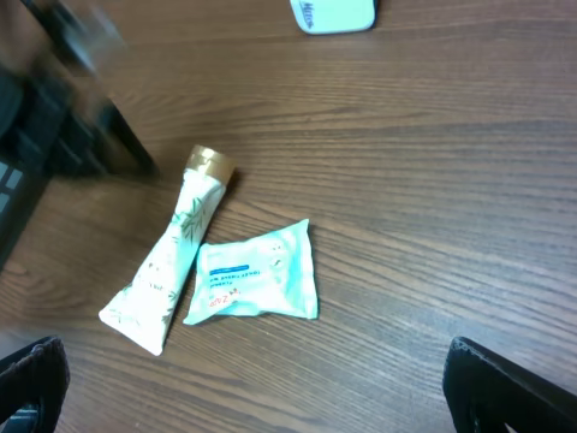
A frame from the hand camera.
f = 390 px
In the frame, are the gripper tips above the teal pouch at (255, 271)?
No.

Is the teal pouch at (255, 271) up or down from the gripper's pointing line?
Down.

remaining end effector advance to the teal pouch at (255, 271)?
Approx. 22.5 centimetres.

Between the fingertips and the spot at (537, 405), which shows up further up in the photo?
The fingertips.

